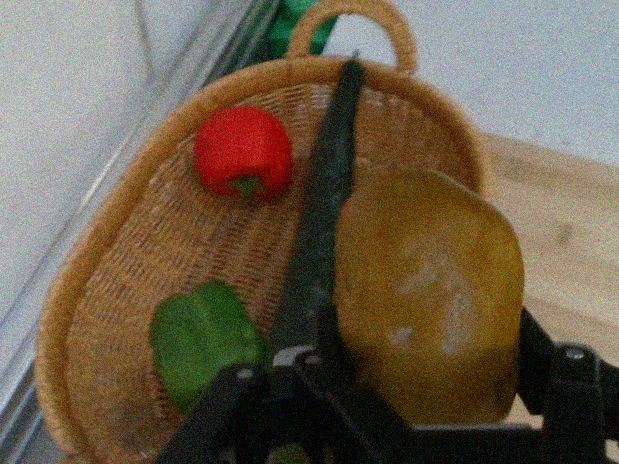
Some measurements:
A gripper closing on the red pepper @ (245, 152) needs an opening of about 7.6 cm.
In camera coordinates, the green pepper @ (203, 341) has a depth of 35.9 cm.
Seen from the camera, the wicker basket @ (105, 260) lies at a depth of 42.3 cm.
